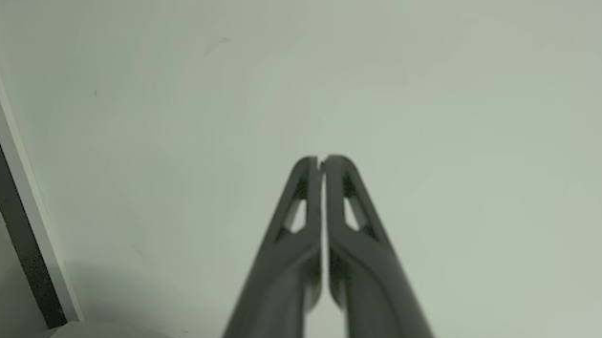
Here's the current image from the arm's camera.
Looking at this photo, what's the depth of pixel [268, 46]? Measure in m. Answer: 0.594 meters
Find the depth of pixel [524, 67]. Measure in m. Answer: 0.597 meters
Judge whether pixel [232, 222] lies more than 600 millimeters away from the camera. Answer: Yes
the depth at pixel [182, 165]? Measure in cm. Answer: 70.0 centimeters
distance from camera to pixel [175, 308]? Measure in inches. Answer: 34.3 inches
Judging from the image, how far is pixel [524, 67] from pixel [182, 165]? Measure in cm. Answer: 49.7 centimeters
